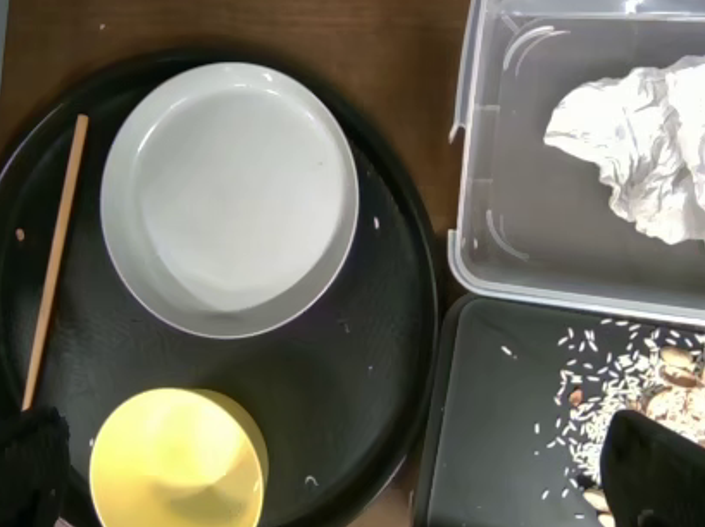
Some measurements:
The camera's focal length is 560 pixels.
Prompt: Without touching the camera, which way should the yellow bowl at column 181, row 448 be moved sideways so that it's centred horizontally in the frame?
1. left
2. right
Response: 2.

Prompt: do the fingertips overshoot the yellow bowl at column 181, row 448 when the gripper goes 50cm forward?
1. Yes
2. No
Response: 1.

